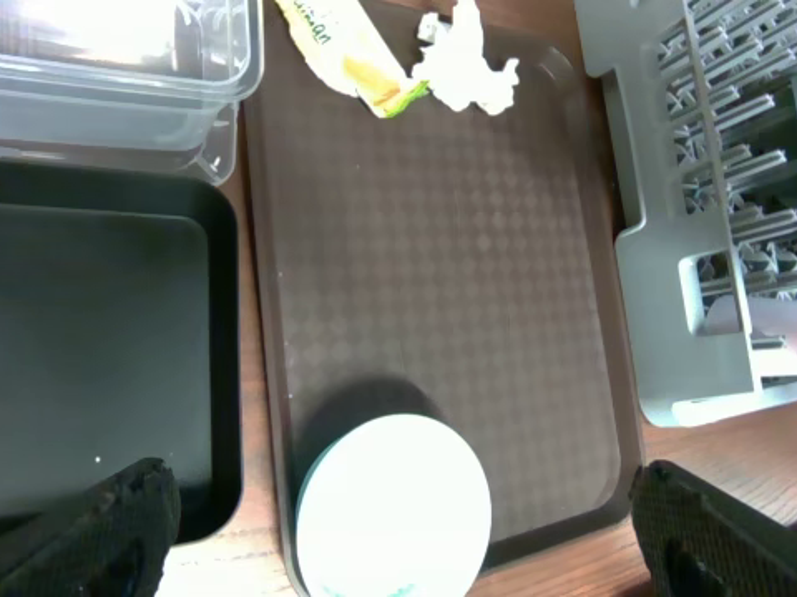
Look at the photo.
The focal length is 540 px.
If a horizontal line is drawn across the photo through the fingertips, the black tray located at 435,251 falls above it.
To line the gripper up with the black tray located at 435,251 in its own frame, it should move 2.2cm to the right and 6.9cm down.
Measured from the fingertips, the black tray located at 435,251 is 30.5cm away.
